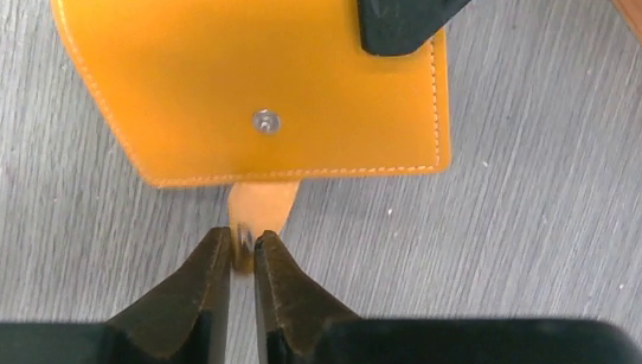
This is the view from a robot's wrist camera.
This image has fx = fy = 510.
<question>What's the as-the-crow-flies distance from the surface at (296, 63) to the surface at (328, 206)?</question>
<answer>99 millimeters</answer>
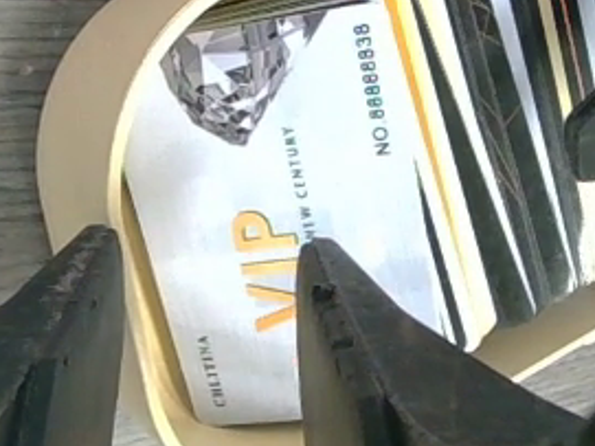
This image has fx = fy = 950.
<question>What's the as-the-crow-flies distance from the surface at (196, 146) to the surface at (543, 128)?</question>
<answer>78 millimeters</answer>
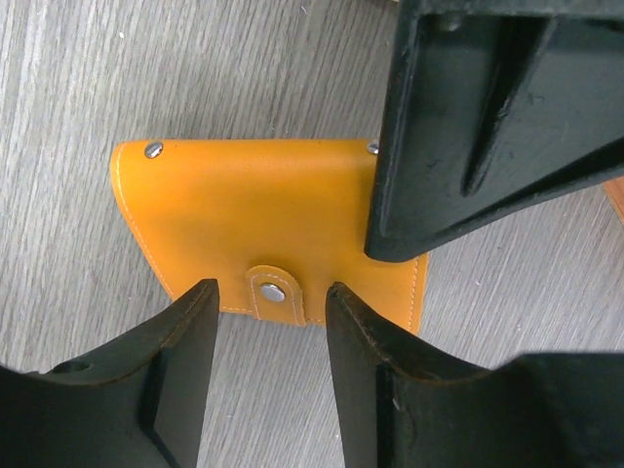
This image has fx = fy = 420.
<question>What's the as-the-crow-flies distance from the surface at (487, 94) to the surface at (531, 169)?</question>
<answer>23 millimeters</answer>
